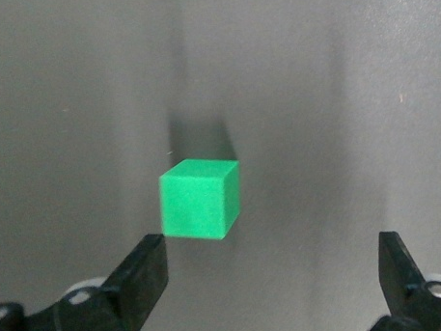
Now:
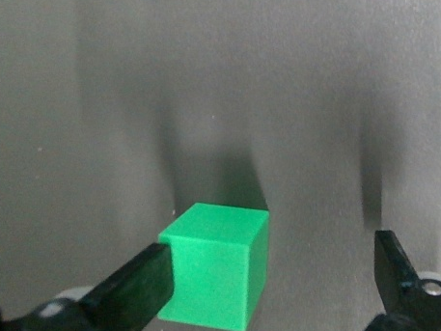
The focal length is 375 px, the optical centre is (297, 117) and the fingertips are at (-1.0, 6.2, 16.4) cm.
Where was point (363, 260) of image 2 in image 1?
[319, 199]
